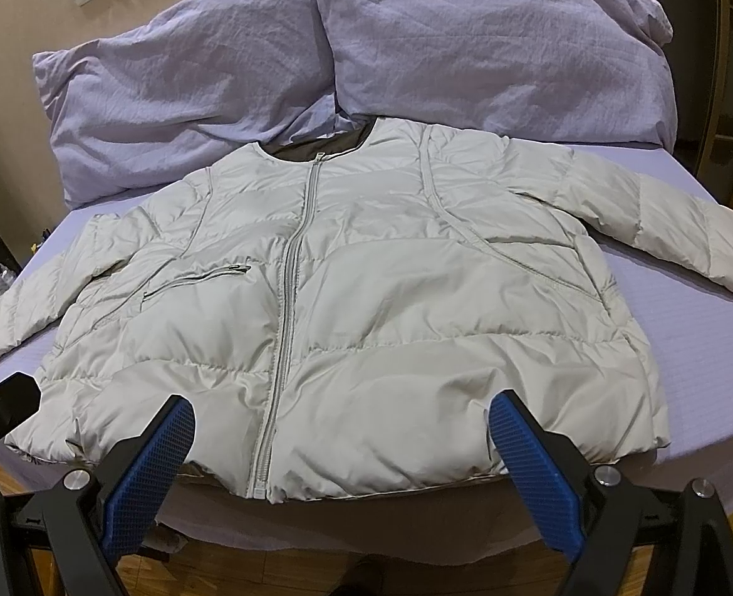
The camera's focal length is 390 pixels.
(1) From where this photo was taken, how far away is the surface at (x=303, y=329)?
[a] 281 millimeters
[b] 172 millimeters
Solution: [a]
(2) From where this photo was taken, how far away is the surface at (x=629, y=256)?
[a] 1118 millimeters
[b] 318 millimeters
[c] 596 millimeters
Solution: [b]
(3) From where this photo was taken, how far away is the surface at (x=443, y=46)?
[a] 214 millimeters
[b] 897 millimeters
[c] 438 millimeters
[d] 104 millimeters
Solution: [c]
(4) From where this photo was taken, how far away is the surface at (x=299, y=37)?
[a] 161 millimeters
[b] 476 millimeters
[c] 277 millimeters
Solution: [b]
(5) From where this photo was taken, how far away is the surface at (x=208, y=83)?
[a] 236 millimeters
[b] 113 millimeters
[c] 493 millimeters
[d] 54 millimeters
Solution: [c]
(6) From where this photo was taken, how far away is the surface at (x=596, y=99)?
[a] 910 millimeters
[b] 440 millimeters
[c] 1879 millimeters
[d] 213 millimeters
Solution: [b]
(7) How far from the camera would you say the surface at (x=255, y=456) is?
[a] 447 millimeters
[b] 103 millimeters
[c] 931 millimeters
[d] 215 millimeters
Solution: [d]
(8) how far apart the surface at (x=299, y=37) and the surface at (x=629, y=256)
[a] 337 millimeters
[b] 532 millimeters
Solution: [b]
